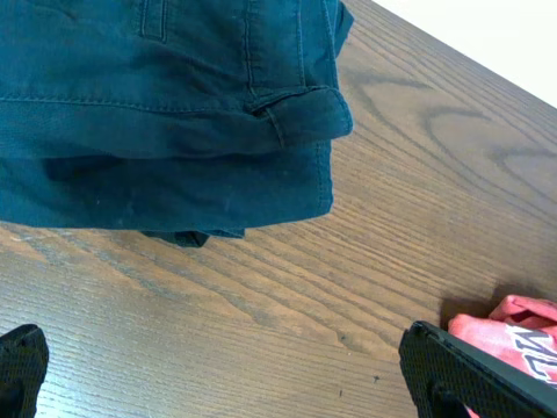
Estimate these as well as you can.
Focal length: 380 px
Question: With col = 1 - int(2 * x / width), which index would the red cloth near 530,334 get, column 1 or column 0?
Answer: Column 0.

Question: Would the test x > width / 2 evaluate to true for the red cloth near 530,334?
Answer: Yes.

